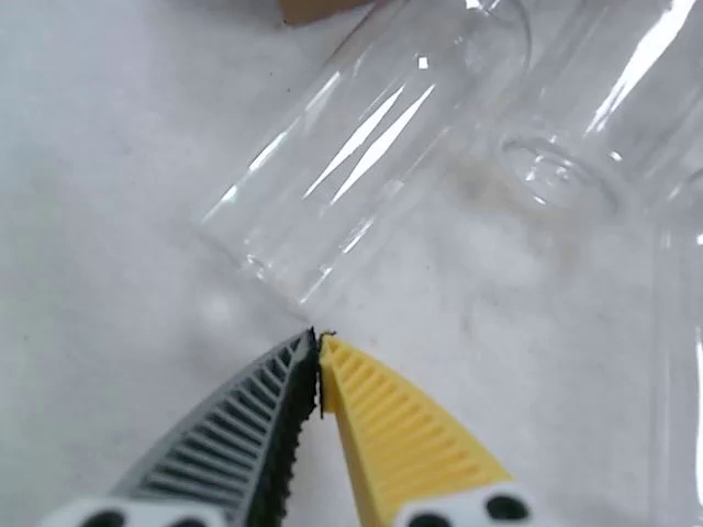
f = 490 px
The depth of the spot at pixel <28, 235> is 0.160 meters.
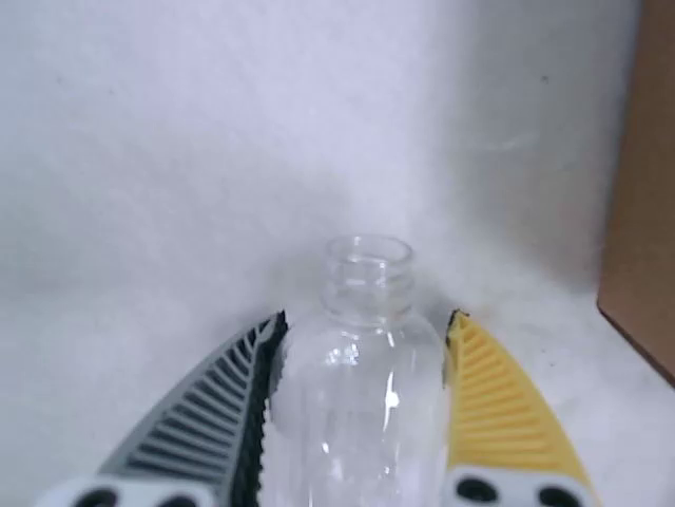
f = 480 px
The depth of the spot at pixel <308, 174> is 0.112 meters.
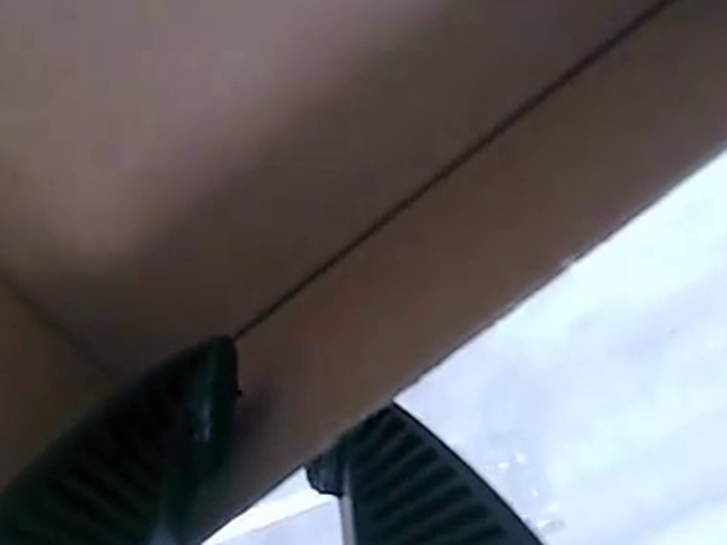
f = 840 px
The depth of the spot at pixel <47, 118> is 0.148 meters.
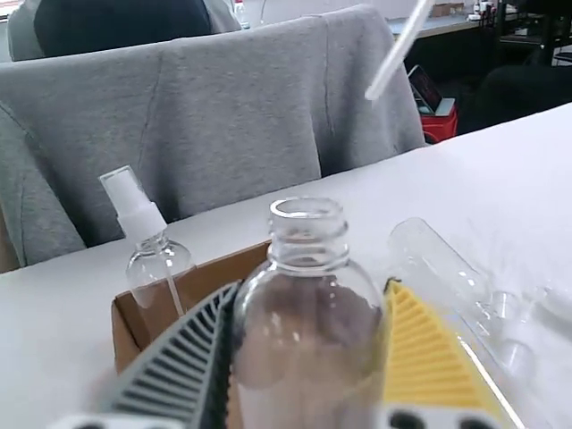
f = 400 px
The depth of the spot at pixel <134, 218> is 0.251 meters.
